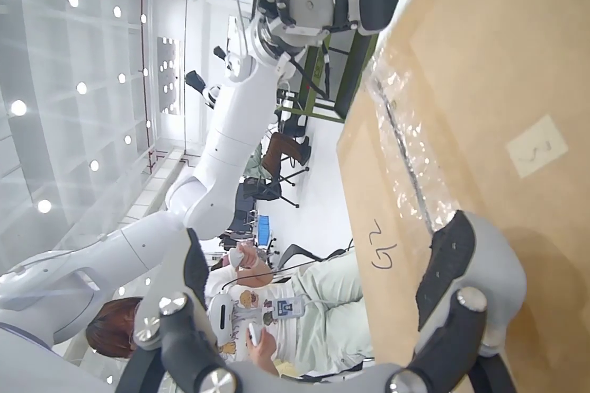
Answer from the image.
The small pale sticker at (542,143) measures 21 millimetres across.
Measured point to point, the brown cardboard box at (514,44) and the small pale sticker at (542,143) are 51 millimetres apart.
